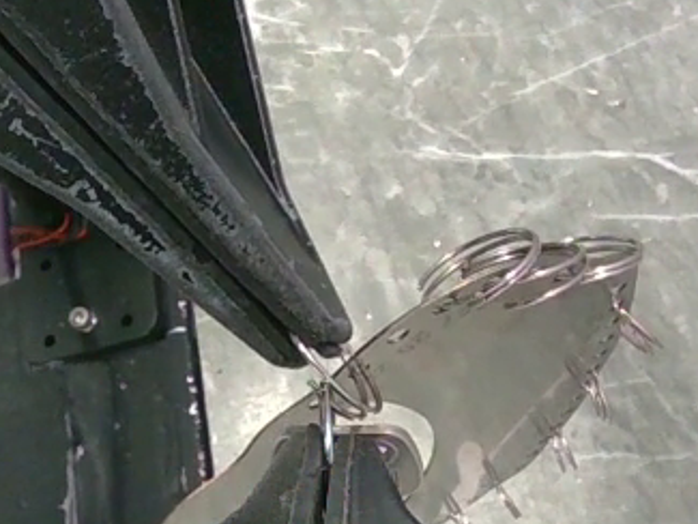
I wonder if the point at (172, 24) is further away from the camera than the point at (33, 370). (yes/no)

No.

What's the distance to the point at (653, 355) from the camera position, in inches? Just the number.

14.7

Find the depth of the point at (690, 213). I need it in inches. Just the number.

15.4

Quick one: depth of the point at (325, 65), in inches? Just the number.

18.6

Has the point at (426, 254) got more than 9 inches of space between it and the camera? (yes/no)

Yes.

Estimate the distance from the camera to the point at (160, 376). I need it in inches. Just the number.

16.8

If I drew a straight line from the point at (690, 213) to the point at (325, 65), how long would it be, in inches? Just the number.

7.5

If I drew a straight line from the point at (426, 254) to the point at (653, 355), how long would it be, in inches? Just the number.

4.2

